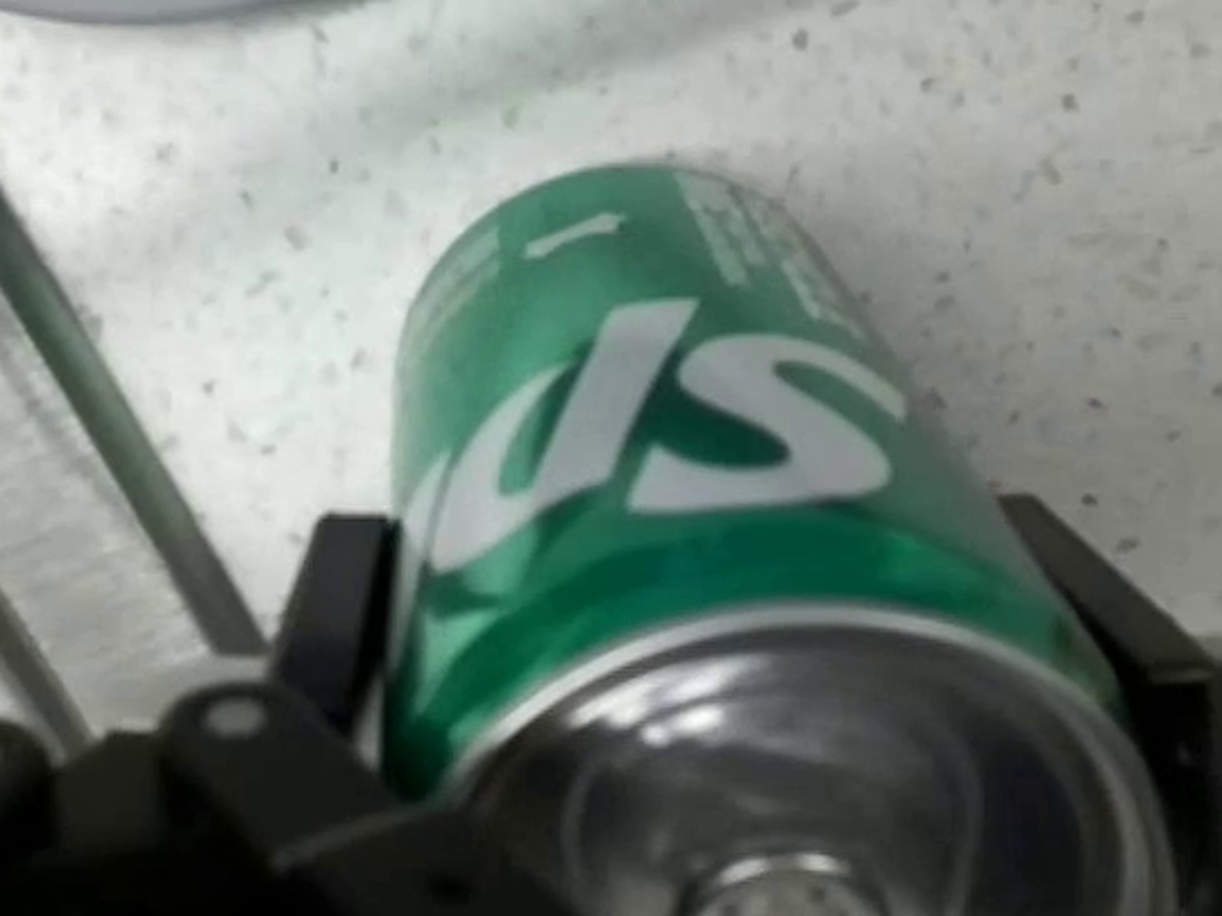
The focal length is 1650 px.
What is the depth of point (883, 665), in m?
0.12
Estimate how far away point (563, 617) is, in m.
0.13
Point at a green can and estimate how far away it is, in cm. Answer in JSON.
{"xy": [751, 679], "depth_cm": 12.2}
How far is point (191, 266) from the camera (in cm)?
20.8
